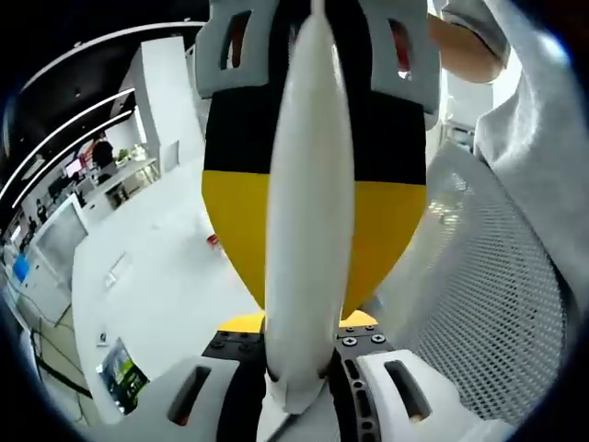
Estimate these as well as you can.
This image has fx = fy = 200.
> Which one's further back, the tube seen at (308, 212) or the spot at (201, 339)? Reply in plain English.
Of the two, the tube seen at (308, 212) and the spot at (201, 339), the farther is the spot at (201, 339).
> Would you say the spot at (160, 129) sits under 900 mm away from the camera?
Nope
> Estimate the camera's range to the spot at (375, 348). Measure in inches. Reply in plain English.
The spot at (375, 348) is at a depth of 2.5 in.
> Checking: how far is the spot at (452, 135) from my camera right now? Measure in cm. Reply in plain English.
The spot at (452, 135) lies at roughly 136.6 cm from the camera.
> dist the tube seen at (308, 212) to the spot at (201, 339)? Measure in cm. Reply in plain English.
The actual distance between the tube seen at (308, 212) and the spot at (201, 339) is close to 29.1 cm.
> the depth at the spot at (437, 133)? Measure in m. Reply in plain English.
Along the camera's viewing axis, the spot at (437, 133) is 1.615 m out.
